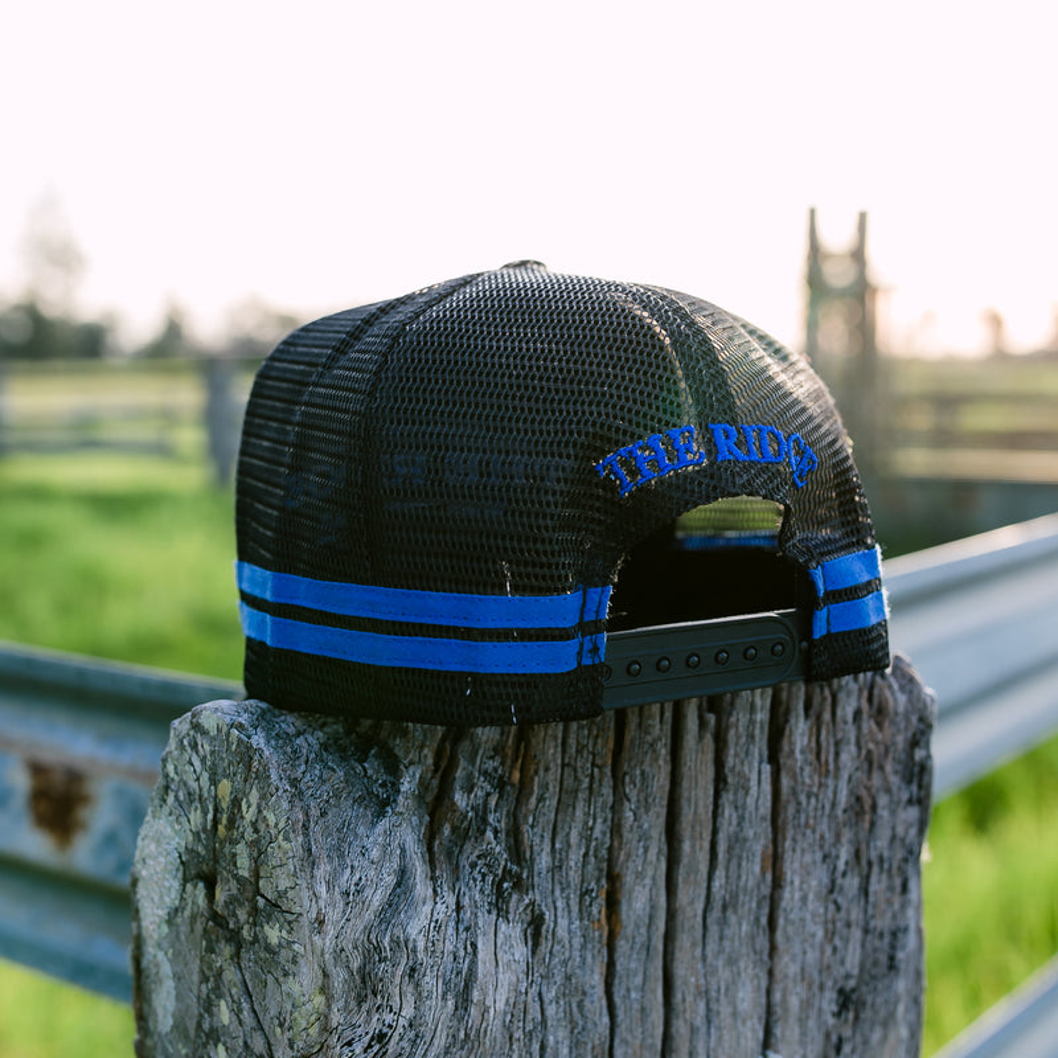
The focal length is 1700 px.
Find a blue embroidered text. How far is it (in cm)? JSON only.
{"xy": [693, 452], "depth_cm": 50.5}
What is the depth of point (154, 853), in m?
0.532
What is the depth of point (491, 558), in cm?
49.2
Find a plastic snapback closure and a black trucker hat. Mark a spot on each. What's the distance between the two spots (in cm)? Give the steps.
Plastic snapback closure: pixel (704, 657), depth ≈ 52.3 cm
Black trucker hat: pixel (544, 505), depth ≈ 49.2 cm
Gap in the image plane ≈ 6.8 cm
Depth gap = 52.3 - 49.2 = 3.1 cm
Distance = √(gap in the image plane² + depth gap²) = √(6.8² + 3.1²) = 7.5 cm
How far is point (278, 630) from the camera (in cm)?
52.5
